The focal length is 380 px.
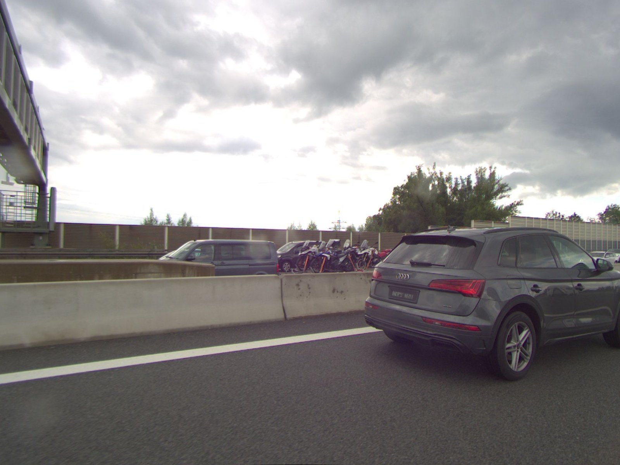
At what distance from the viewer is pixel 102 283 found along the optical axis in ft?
18.0

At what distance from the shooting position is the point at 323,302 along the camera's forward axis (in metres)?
2.99

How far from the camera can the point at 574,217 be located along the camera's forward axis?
220 ft

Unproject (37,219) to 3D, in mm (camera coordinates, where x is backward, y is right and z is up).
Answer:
(-27175, -19802, 881)

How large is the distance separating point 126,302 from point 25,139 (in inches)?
630

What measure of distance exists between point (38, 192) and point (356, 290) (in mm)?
31722

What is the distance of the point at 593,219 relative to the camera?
70.8 meters

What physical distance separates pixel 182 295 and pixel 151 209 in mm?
48372

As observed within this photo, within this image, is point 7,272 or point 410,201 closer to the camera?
point 7,272

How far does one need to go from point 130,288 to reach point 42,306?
3.66ft

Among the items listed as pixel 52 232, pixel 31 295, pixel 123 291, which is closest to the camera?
pixel 31 295

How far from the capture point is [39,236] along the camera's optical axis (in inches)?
1077

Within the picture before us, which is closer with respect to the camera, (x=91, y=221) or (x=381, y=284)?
(x=381, y=284)

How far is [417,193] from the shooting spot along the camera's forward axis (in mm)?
70592

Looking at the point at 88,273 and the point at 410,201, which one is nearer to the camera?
the point at 88,273

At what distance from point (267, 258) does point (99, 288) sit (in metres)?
9.16

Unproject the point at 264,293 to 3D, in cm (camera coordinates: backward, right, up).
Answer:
(-313, -38, -48)

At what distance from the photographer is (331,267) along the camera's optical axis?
3.16 metres

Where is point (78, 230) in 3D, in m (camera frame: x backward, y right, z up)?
(-30.68, -18.94, 0.17)

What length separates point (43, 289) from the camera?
16.7 ft

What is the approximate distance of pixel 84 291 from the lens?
5363mm

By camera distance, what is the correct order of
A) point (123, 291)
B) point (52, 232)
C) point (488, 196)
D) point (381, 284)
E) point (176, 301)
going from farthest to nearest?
point (488, 196) → point (52, 232) → point (176, 301) → point (123, 291) → point (381, 284)

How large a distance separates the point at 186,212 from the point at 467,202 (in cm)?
5704
